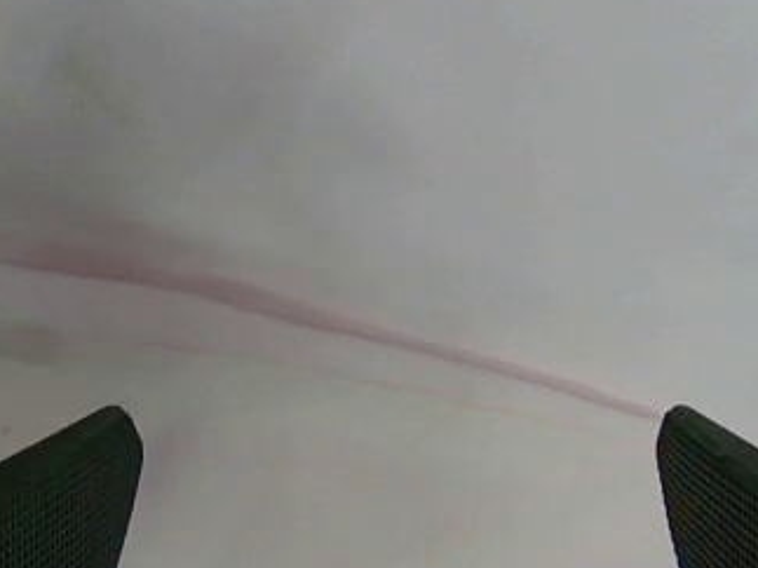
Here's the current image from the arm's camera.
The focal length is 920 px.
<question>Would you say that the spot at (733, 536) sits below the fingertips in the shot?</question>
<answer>Yes.</answer>
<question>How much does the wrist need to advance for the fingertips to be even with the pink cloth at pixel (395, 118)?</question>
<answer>Approx. 8.5 centimetres.</answer>
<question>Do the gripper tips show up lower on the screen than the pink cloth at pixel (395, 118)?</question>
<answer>Yes.</answer>
